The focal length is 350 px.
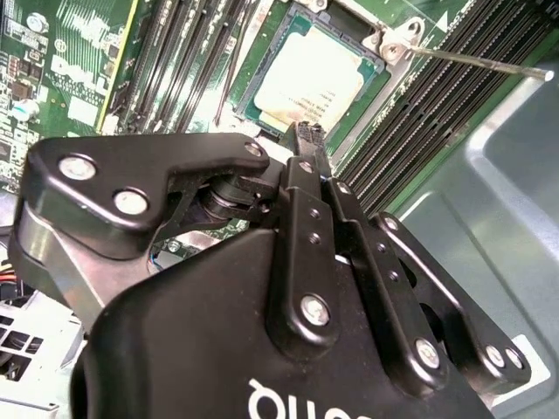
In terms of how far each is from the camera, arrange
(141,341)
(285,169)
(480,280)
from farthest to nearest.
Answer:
(480,280) > (285,169) > (141,341)

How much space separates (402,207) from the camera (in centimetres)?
21.4

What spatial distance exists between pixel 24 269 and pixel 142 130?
0.370 ft

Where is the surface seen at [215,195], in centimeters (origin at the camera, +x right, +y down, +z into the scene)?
(-2.0, -0.4, 11.3)

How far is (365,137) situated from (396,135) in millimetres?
16

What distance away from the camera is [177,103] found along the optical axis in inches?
6.83

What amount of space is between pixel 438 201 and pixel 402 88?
0.065 meters

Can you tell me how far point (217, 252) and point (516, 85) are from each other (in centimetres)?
18.0

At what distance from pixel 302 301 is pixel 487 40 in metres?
0.160

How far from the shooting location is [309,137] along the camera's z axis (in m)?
0.163

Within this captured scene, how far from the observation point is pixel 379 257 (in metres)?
0.096

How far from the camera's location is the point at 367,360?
0.237ft

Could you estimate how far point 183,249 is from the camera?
0.235 meters

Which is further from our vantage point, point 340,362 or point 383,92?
point 383,92

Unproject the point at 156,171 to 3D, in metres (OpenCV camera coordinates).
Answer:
(-0.029, -0.009, 0.084)

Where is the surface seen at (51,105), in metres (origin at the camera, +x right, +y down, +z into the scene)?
(-0.116, -0.053, 0.176)

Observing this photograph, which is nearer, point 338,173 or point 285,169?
point 285,169

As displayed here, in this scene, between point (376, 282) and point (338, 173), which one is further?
point (338, 173)

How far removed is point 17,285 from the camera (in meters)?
0.199

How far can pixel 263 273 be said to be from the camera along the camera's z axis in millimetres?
79

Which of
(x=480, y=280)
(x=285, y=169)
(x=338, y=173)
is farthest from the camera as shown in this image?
(x=338, y=173)

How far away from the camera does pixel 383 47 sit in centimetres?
15.7

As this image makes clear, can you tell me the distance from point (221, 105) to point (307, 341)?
139 millimetres
